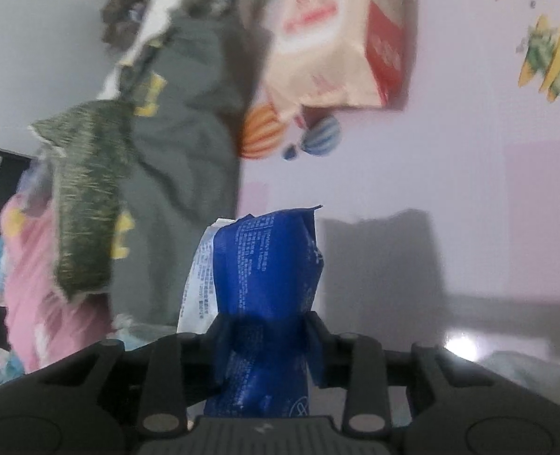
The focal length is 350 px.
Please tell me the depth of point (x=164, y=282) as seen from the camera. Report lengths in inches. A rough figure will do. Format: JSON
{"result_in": 14}
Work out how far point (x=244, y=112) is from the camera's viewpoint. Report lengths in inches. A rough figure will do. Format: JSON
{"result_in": 14}
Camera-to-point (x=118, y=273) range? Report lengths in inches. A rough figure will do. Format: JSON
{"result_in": 15}
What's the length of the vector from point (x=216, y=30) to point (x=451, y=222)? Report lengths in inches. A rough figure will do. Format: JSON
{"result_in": 14}
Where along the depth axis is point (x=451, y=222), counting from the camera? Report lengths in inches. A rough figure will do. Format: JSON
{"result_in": 9}
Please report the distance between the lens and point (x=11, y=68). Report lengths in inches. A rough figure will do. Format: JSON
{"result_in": 74}
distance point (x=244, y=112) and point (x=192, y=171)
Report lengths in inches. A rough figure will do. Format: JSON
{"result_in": 3}
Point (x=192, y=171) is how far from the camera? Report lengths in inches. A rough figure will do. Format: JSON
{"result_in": 14}
